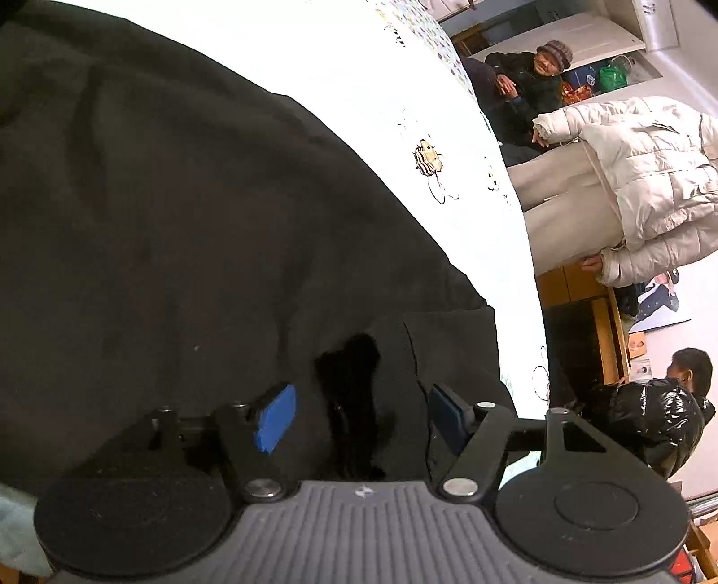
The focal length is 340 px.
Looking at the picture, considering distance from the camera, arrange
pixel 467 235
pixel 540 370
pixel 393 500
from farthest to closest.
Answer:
1. pixel 540 370
2. pixel 467 235
3. pixel 393 500

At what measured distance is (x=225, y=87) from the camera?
0.162 metres

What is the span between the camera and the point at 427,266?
29.2 cm

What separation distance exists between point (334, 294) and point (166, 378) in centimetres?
11.7

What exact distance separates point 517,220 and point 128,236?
2.658ft

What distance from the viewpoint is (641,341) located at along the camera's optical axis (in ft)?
4.458

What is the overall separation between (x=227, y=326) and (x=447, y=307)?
191 millimetres

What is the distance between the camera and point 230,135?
0.165 metres

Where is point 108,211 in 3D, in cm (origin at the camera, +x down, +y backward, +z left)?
(-4.5, -11.6, 11.6)

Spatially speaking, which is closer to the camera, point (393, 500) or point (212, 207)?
point (393, 500)

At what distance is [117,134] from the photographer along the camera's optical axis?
11.7cm

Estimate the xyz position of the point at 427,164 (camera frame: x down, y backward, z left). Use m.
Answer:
(-0.187, -0.399, -0.082)

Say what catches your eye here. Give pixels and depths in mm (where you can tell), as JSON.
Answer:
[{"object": "black garment", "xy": [189, 234], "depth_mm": 151}, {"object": "black jacket", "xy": [651, 413]}, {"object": "pale quilted bedcover", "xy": [404, 90], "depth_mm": 425}, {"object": "hat", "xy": [556, 53], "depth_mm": 1238}, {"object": "white puffer coat", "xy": [637, 180], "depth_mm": 585}]

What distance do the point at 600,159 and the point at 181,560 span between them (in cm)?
102.6

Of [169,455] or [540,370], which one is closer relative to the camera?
[169,455]

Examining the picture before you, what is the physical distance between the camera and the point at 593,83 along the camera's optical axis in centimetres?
174.4

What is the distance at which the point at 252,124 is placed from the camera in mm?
171

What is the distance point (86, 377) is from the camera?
101 mm
